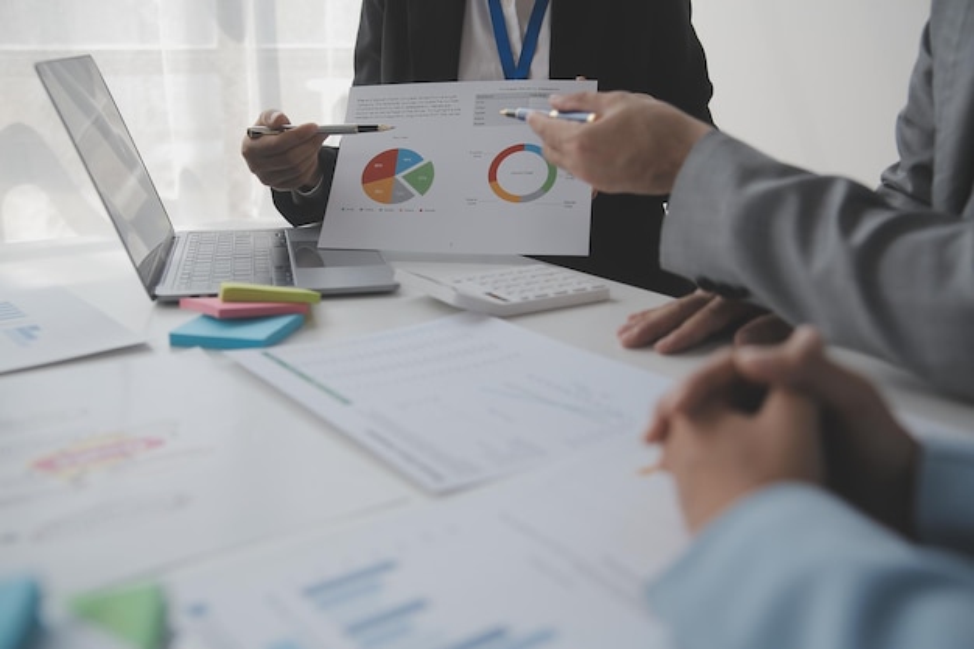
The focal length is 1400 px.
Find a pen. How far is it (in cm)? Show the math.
Pixel: (319, 129)
Endpoints: (248, 131), (394, 126)
Apparent span = sqrt((394 - 248)^2 + (131 - 126)^2) = 146 px
Real span ≈ 14.2 cm
Depth = focal length * real span / apparent span = 1400 * 14.2 / 146 = 136.2 cm
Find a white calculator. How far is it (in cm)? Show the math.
Pixel: (511, 288)
Endpoints: (397, 279), (607, 290)
Apparent span = sqrt((607 - 397)^2 + (290 - 279)^2) = 210 px
Real span ≈ 17.9 cm
Depth = focal length * real span / apparent span = 1400 * 17.9 / 210 = 119.3 cm
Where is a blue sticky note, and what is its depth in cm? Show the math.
Pixel: (235, 332)
Endpoints: (170, 336), (304, 321)
Apparent span = sqrt((304 - 170)^2 + (336 - 321)^2) = 135 px
Real span ≈ 10.4 cm
Depth = focal length * real span / apparent span = 1400 * 10.4 / 135 = 107.9 cm
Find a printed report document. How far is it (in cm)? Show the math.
Pixel: (461, 397)
Endpoints: (231, 354), (651, 406)
Apparent span = sqrt((651 - 231)^2 + (406 - 354)^2) = 423 px
Real span ≈ 29.2 cm
Depth = focal length * real span / apparent span = 1400 * 29.2 / 423 = 96.6 cm
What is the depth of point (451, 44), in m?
1.582
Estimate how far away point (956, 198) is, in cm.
115.5
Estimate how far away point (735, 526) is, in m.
0.709
